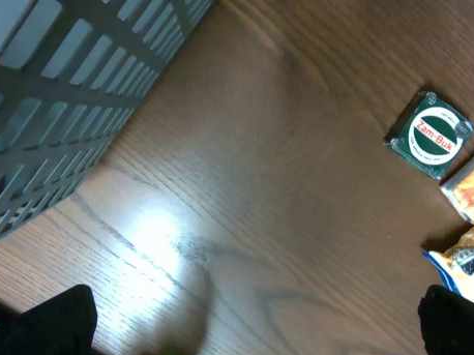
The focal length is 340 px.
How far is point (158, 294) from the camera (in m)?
0.36
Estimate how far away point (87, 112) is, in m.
0.19
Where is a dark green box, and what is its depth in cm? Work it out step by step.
Position in the image: (428, 136)
Endpoints: (409, 163), (449, 107)
Apparent size = √((449 - 409)² + (163 - 107)²) = 69 px
Physical size ≈ 6.6 cm
Depth = focal length · physical size / apparent size = 340 · 6.6 / 69 = 32.5 cm
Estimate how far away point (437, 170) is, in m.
0.33
